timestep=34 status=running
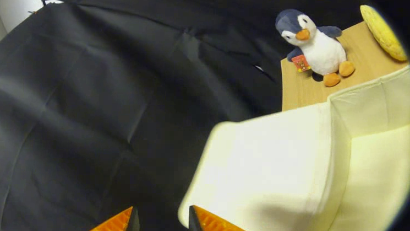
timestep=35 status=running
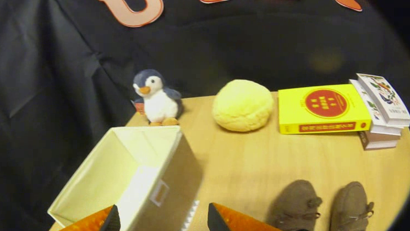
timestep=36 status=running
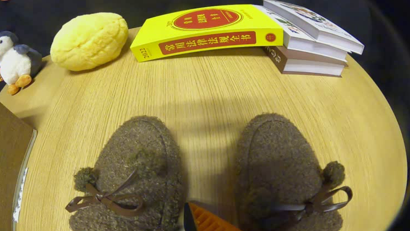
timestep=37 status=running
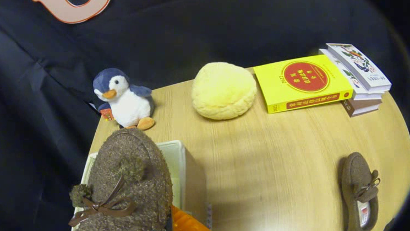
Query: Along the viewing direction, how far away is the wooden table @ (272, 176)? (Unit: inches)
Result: Around 13.7 inches
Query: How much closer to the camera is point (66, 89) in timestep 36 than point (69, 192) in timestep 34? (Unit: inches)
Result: 5.7 inches
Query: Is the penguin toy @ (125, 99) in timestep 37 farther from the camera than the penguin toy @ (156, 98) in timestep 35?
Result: No
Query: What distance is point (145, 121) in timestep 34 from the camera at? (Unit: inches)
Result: Around 24.5 inches
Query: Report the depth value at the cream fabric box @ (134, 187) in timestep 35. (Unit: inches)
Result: Around 15.1 inches
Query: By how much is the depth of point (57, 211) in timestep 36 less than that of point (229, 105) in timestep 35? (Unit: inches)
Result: 12.2 inches
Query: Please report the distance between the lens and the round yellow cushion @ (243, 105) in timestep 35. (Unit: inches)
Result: Around 16.9 inches
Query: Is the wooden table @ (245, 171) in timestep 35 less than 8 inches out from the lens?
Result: No
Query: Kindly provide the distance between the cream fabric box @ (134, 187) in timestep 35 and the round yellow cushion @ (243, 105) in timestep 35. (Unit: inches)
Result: Around 13.8 inches
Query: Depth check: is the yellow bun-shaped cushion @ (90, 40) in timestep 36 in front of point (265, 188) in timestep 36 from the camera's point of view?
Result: No
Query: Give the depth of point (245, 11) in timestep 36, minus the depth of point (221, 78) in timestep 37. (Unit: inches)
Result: -3.8 inches
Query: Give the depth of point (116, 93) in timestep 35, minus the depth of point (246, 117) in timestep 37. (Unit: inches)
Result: 17.1 inches
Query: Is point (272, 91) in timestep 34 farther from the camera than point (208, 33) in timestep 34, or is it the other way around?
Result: Point (272, 91) in timestep 34
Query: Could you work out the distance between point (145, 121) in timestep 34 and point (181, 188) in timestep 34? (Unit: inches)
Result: Around 12.2 inches
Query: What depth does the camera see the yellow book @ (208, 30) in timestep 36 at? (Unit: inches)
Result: Around 10.5 inches
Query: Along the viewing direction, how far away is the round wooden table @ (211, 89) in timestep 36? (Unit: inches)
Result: Around 10.2 inches
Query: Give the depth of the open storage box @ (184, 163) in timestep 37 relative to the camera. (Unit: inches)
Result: Around 8.9 inches
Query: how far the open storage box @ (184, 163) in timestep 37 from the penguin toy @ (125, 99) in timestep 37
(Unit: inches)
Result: Around 12.3 inches
